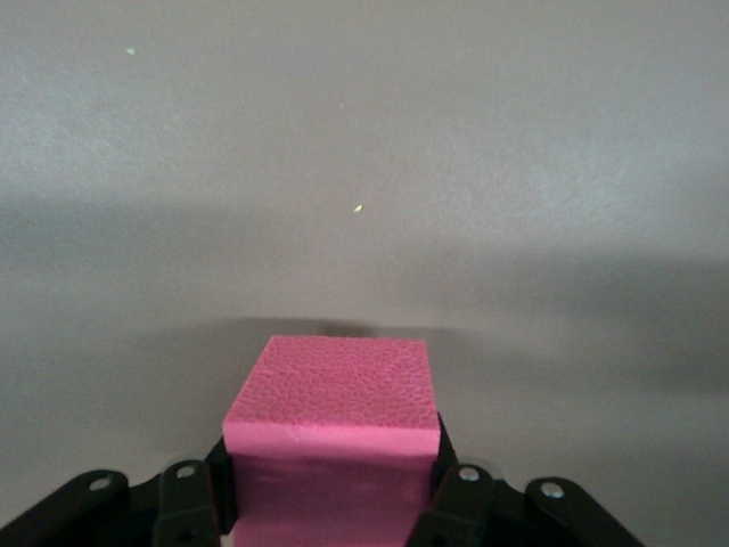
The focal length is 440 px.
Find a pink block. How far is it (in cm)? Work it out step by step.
Position in the image: (333, 432)
Opposite edges: (224, 441), (437, 441)
Span in the image = 437 - 224 = 213 px
True span ≈ 5.9 cm
Distance from the camera = focal length × true span / span in the image = 440 × 5.9 / 213 = 12.2 cm
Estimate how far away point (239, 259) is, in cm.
20.8
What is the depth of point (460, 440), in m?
0.231
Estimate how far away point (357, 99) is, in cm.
20.1
